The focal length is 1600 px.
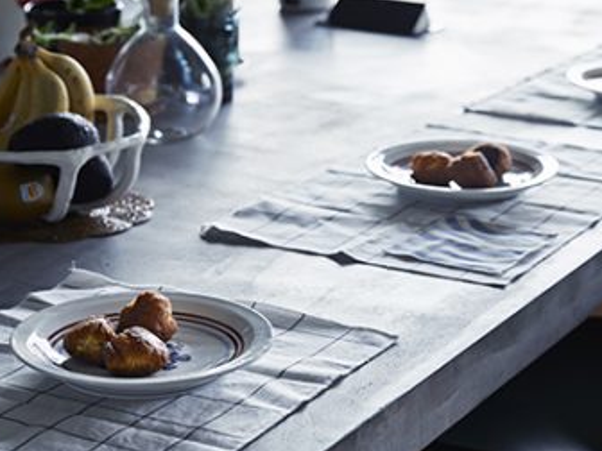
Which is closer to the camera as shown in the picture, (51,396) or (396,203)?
(51,396)

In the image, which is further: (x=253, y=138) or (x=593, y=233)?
(x=253, y=138)

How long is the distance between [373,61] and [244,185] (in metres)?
0.68

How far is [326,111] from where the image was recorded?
2.10 meters

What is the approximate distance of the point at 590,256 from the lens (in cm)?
155

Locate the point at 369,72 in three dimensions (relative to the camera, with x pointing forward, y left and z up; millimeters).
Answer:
(2331, -101, 223)

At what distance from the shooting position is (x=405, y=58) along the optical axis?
243cm

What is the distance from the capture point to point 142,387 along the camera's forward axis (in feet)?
3.92

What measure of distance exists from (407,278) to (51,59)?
48cm

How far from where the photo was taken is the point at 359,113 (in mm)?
2088

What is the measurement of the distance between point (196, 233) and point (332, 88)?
0.66m

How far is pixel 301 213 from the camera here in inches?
65.3

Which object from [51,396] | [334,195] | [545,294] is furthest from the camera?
[334,195]

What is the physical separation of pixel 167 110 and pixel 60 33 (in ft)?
0.79

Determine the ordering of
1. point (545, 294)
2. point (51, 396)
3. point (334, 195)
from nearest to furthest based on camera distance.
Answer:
point (51, 396) → point (545, 294) → point (334, 195)

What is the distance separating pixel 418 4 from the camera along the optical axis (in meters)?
2.60

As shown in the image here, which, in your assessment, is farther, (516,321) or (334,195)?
(334,195)

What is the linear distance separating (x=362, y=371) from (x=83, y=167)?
0.48 metres

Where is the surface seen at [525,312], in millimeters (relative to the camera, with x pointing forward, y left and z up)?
(1419, -201, -78)

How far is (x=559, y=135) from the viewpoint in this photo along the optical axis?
1.98m

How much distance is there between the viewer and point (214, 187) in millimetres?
1770

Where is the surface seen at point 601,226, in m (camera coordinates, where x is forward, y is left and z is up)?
(1.64, -0.31, 0.00)

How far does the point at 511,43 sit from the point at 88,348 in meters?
1.41
